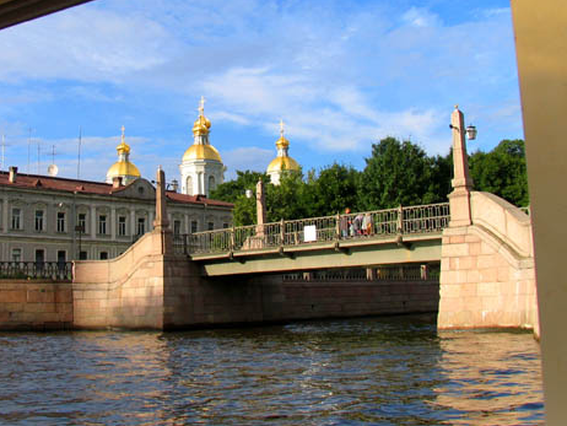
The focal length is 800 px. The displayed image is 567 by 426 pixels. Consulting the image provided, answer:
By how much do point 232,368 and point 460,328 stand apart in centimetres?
755

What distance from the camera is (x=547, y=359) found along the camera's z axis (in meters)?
1.52

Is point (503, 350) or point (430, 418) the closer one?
point (430, 418)

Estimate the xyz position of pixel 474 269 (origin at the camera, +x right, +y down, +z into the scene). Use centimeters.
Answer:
(494, 145, 2160)

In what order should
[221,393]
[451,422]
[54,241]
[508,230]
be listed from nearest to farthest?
[451,422] → [221,393] → [508,230] → [54,241]

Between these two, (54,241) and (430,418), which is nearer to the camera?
(430,418)

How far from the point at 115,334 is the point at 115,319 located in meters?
2.34

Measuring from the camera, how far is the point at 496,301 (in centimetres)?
2112

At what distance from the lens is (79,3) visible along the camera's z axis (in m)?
2.51

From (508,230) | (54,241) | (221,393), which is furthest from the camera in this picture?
(54,241)

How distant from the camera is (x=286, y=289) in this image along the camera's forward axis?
117ft

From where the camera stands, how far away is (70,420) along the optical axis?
1035cm

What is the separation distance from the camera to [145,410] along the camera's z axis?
37.1ft

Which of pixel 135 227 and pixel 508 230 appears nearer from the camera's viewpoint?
pixel 508 230

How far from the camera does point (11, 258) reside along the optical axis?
4540cm

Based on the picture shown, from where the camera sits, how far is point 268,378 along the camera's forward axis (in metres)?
15.0

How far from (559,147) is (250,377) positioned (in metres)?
14.2

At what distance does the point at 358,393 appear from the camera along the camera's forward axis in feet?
40.8

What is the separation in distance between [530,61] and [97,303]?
30.8 metres

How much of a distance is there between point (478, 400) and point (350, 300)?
92.1 ft

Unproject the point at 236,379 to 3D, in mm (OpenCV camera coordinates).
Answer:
(-886, 3061, 14919)

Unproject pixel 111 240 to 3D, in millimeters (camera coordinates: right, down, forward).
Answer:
(-11425, 1807, 52359)

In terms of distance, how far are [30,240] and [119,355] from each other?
29.1m
